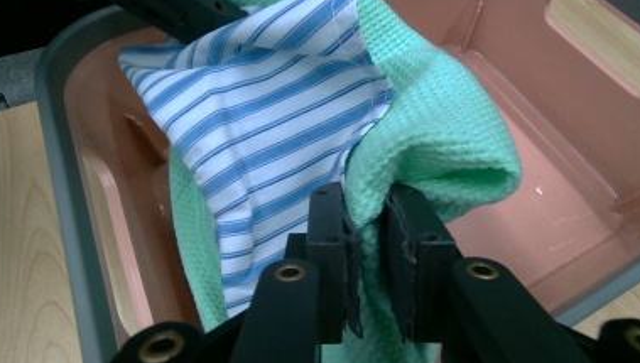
Query: Measure the spot at pixel (73,137) to the spot at pixel (301,105), straight line. Answer in inches.
Result: 3.9 inches
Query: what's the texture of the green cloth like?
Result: a bumpy waffle weave
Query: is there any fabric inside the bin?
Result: yes, there's fabric in the bin.
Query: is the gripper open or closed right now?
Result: it's mostly closed, with its jaws pinching some cloth.
Query: Give an estimate of the distance between the blue-striped white fabric at (271,127) and the spot at pixel (48,88). Answer in inches.
Result: 4.0 inches
Query: Does the blue-striped white fabric at (271,127) sit beyond the 5.5 inches mark from the camera?
Result: no
